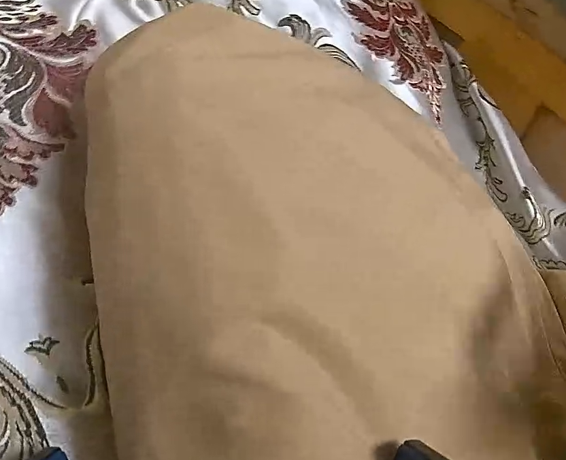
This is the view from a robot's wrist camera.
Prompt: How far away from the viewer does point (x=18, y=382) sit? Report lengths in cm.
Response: 15.2 cm.

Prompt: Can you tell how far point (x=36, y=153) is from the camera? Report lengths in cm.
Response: 23.0 cm.

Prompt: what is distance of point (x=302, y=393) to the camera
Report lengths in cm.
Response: 13.4 cm.

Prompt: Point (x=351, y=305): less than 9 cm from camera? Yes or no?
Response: No.

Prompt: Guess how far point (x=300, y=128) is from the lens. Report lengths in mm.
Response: 204 mm.

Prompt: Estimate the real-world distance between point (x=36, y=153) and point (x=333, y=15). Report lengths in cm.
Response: 28.6 cm.

